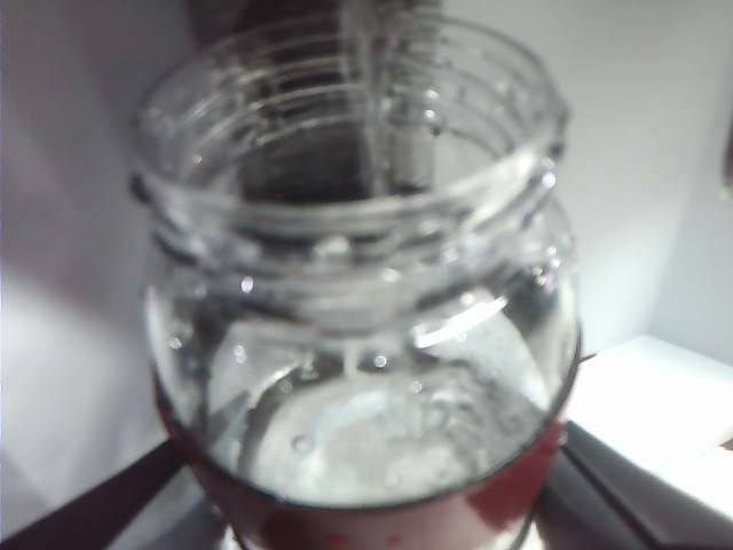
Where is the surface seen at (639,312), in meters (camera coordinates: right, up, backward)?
(0.129, -0.018, -0.256)

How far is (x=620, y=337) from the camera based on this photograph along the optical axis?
258mm

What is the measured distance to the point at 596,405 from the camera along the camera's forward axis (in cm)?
22.9

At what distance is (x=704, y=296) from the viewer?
23.6cm

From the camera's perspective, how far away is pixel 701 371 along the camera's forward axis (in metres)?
0.237

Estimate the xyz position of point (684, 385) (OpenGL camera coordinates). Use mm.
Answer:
(137, -48, -232)

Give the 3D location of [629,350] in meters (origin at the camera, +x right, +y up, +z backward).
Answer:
(0.123, -0.036, -0.254)

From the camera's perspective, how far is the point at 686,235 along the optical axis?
234mm

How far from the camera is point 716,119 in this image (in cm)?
20.5

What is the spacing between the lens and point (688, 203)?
0.228m

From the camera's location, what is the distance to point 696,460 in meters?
0.205

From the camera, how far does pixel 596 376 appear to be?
24.1cm
